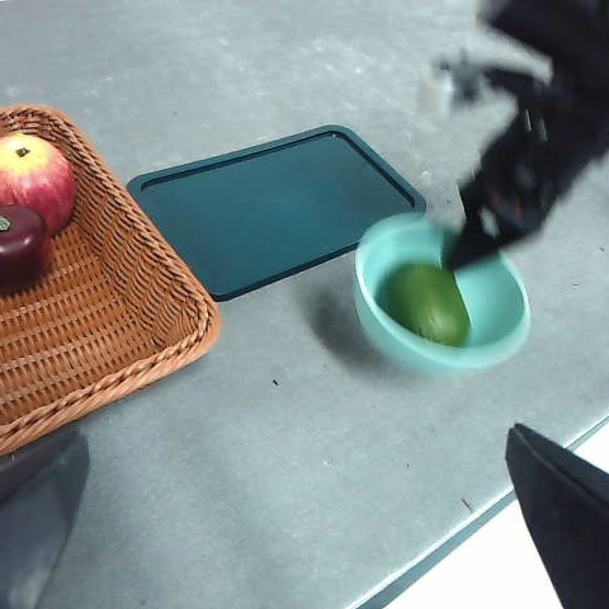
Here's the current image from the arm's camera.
- L/R offset from the jaws to the avocado: Right: 90mm.
- lateral and vertical end effector move to the red-orange fruit: Left: 198mm, then up: 11mm.
- the teal bowl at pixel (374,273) sideways correction: Right: 55mm.
- fingertip approach distance the dark flat tray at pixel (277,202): 448mm.
- hand lateral shift for the dark flat tray: Left: 23mm.
- fingertip approach distance the avocado: 280mm.
- fingertips to the dark purple-red apple along approach axis: 272mm.
